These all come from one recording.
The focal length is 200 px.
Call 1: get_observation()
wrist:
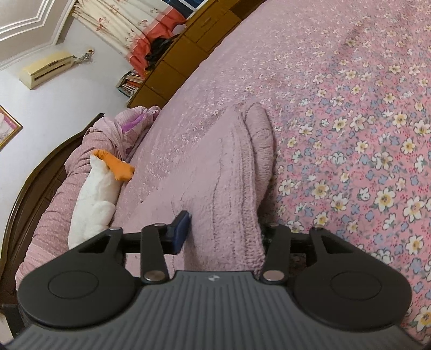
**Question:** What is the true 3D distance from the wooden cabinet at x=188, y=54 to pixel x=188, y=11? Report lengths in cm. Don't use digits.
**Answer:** eighty centimetres

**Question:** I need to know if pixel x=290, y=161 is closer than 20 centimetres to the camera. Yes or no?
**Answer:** yes

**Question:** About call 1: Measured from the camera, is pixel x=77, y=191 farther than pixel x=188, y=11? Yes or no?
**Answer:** no

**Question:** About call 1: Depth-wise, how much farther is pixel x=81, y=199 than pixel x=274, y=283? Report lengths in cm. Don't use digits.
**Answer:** sixty-eight centimetres

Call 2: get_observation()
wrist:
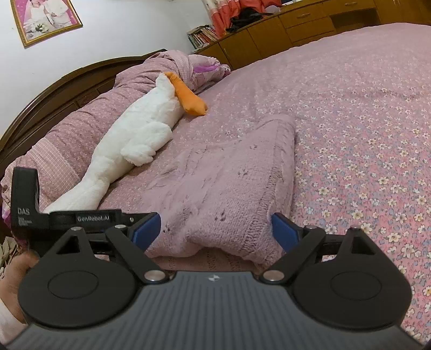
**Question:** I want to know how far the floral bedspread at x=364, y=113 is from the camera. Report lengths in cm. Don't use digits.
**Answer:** twenty-four centimetres

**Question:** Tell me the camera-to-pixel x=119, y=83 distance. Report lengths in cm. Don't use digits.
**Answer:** ninety-nine centimetres

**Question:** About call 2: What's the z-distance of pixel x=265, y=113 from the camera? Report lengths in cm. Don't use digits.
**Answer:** forty-three centimetres

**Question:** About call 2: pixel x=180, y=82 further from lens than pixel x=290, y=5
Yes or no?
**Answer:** no

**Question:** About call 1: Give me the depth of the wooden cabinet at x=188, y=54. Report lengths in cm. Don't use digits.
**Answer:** one hundred ninety-seven centimetres

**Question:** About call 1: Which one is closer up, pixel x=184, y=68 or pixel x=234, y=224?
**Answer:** pixel x=234, y=224

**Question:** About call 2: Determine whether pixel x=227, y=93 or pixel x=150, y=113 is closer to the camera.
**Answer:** pixel x=150, y=113

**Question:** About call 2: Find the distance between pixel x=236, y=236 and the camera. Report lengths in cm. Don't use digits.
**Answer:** thirteen centimetres

